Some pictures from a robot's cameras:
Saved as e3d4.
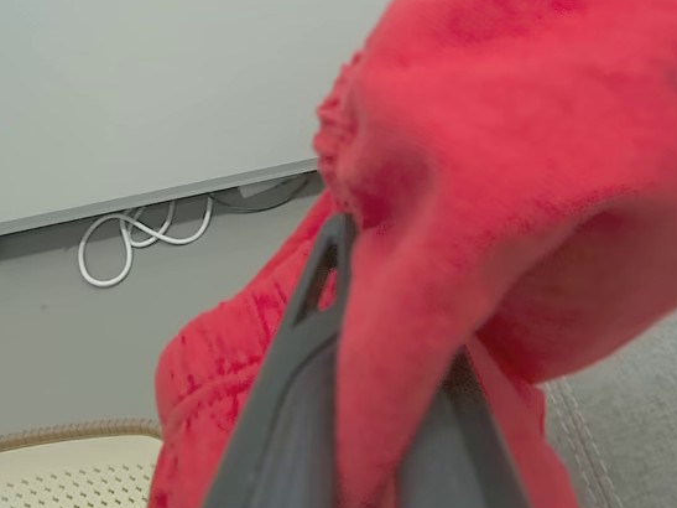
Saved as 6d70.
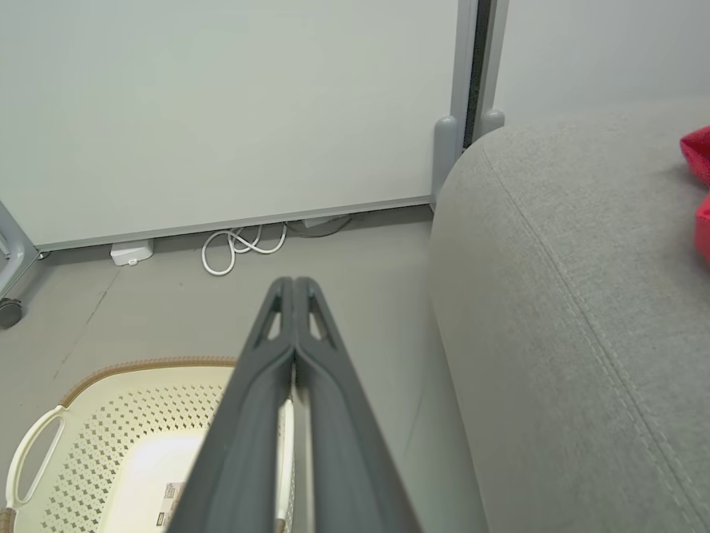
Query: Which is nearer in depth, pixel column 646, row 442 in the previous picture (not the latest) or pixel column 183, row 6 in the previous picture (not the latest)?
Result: Pixel column 646, row 442 in the previous picture (not the latest)
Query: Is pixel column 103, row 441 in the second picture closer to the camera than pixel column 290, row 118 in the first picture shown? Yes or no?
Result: Yes
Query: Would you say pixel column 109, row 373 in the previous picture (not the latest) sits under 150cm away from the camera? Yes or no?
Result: Yes
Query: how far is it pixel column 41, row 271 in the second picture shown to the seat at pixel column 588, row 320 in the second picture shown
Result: Approximately 109.5cm
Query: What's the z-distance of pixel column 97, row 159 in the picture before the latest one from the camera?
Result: Approximately 80.7cm
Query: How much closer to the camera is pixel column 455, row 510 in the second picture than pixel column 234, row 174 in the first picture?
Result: 38.3cm
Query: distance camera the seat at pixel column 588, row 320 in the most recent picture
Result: Approximately 24.9cm
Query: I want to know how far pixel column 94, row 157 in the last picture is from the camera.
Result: Approximately 68.7cm
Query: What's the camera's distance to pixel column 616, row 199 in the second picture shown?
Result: Approximately 30.2cm
